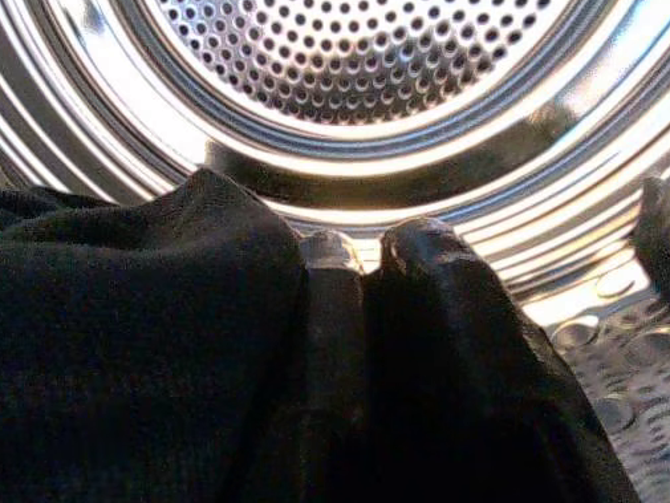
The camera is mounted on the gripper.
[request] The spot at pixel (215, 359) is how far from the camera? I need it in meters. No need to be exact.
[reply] Approximately 0.06 m.
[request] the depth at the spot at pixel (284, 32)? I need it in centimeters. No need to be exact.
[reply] Approximately 39 cm.
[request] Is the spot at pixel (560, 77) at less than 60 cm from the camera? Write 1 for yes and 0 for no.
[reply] 1
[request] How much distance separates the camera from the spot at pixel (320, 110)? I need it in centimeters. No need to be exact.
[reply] Approximately 41 cm.
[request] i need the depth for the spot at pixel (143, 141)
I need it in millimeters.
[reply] Approximately 405 mm.
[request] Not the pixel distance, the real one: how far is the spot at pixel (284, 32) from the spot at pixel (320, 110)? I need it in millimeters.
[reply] Approximately 61 mm.
